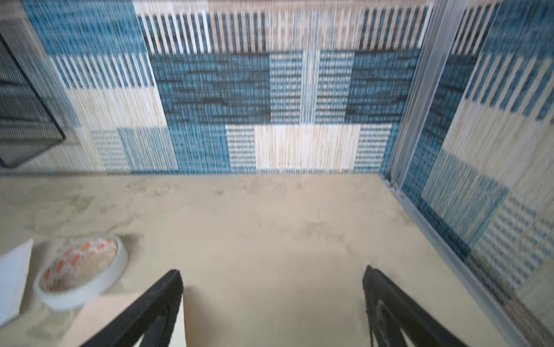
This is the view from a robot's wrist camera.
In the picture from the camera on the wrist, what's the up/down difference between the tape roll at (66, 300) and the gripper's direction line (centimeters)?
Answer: Down: 14.3 centimeters.
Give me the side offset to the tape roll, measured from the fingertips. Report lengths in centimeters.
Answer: Left: 24.2 centimeters.
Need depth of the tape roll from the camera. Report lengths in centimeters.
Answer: 22.9 centimeters.
